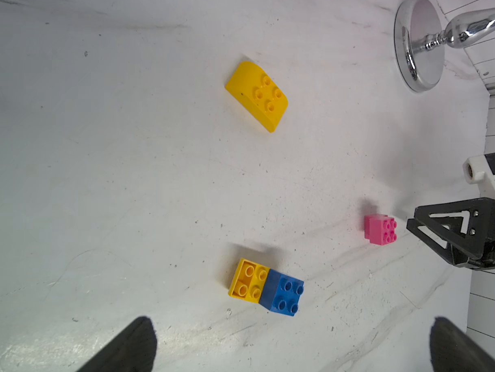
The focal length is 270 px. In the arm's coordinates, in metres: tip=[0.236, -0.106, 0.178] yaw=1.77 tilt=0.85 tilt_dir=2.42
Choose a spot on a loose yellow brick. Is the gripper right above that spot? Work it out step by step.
Loose yellow brick: at (257, 95)
Going straight down, the gripper lands at: (147, 244)
Offset right in the image ≈ 0.092 m
Offset up in the image ≈ 0.122 m
Image right, in the arm's axes = (cos(yaw), sin(yaw)) = (cos(1.77), sin(1.77)) = (-0.198, 0.980)
Image up, in the arm's axes = (-sin(yaw), cos(yaw)) = (-0.980, -0.198)
Move = offset right × image right + offset up × image up = 0.092 × (-0.198, 0.980) + 0.122 × (-0.980, -0.198) = (-0.138, 0.066) m
Goal = tip + move = (0.236, -0.106) + (-0.138, 0.066) = (0.098, -0.040) m
Distance to move = √((-0.138)² + 0.066²) = 0.153 m
Lined up (within 0.02 m)? 0.153 ≥ 0.02, so no
